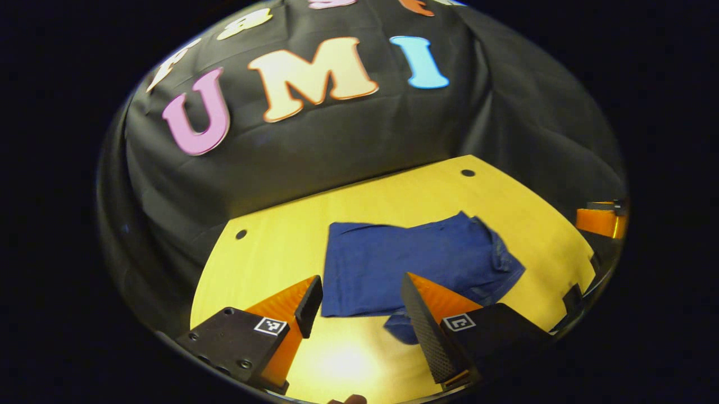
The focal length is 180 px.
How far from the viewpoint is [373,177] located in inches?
26.12

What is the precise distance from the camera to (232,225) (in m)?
0.626

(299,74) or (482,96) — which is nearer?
(299,74)

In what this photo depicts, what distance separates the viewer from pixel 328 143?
1.741ft

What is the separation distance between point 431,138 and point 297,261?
639 millimetres

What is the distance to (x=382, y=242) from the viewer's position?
0.374 m

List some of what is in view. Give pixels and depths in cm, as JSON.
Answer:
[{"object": "bench", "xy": [387, 196], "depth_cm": 55.6}]

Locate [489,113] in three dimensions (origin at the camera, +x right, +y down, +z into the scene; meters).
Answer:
(0.599, -0.482, 0.553)

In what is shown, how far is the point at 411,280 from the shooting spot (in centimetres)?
11.5

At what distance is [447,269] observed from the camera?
0.859 ft

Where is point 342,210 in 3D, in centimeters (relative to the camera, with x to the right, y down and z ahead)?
(-4.9, 1.8, 54.5)

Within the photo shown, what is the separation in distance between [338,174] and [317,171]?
0.245 ft

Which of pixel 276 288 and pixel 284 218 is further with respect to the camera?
pixel 284 218

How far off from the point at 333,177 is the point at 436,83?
549 mm

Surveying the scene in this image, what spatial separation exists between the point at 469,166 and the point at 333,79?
1.982ft

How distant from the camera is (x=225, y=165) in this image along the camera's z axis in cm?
48.9

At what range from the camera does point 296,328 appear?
0.066m

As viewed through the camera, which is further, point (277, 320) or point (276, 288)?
point (276, 288)
